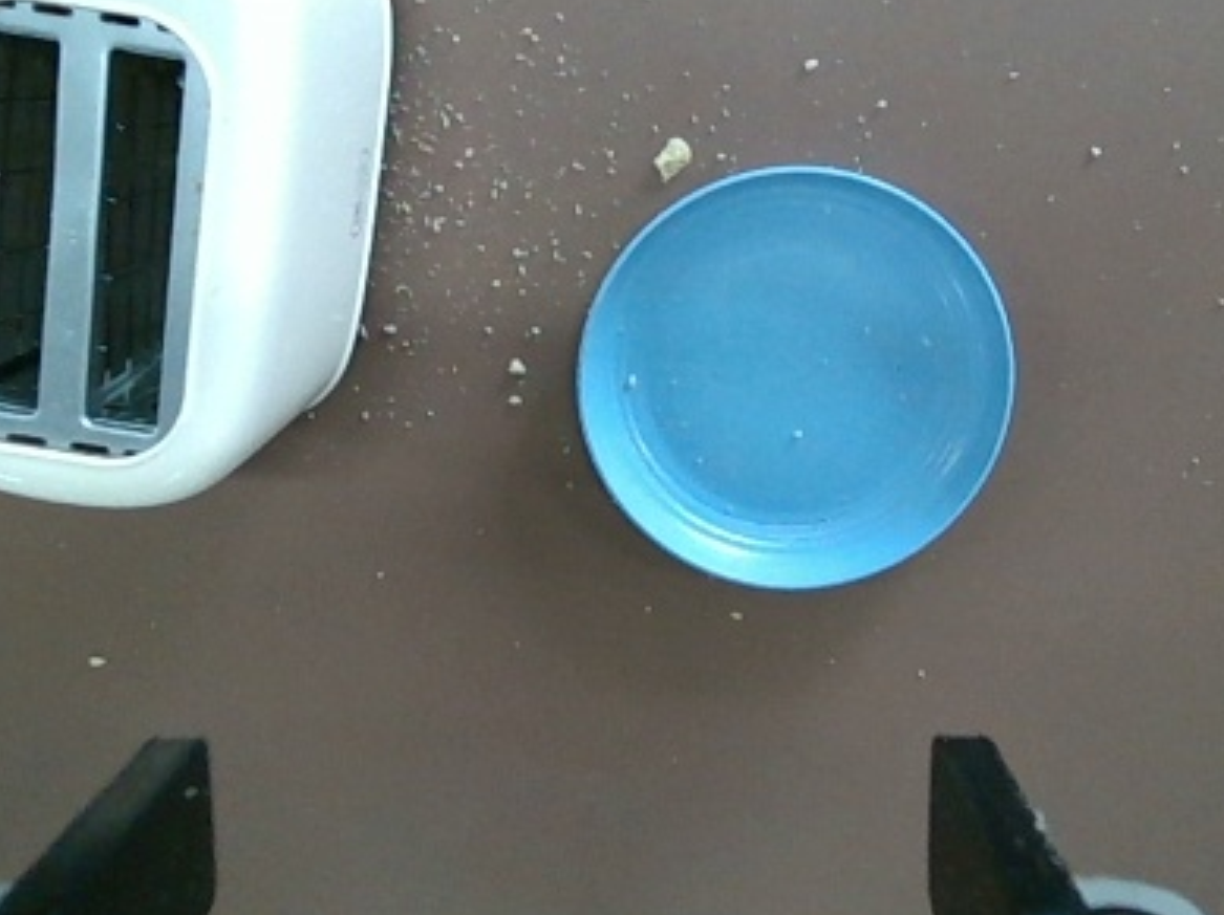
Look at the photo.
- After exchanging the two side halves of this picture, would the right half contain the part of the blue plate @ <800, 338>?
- No.
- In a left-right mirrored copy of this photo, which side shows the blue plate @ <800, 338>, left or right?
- Left.
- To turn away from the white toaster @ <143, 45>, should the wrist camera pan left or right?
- Right.
